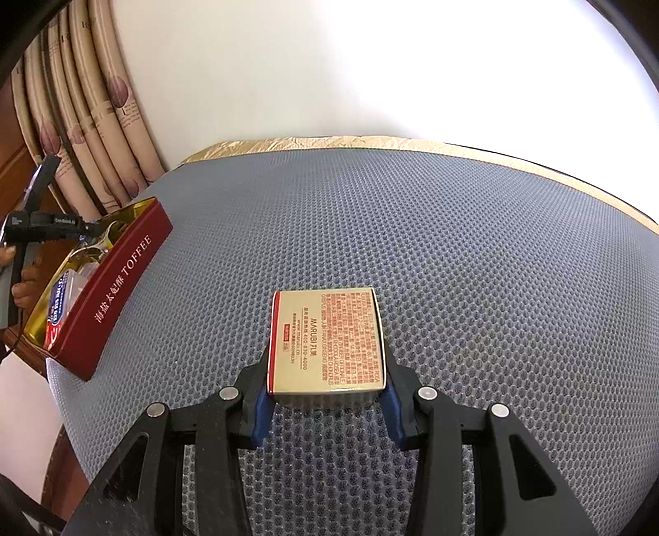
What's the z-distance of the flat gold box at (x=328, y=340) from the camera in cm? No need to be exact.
around 10 cm

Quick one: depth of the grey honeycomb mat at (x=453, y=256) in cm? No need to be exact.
around 18 cm

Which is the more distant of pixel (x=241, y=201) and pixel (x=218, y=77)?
pixel (x=218, y=77)

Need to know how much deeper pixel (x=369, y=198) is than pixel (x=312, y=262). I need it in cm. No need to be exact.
around 5 cm

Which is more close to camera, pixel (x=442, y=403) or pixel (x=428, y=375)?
pixel (x=442, y=403)

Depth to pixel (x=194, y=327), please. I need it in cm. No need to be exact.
around 17 cm

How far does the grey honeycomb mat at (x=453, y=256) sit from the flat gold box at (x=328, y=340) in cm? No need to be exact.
around 13 cm

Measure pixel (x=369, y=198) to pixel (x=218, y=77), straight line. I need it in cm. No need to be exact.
around 51 cm

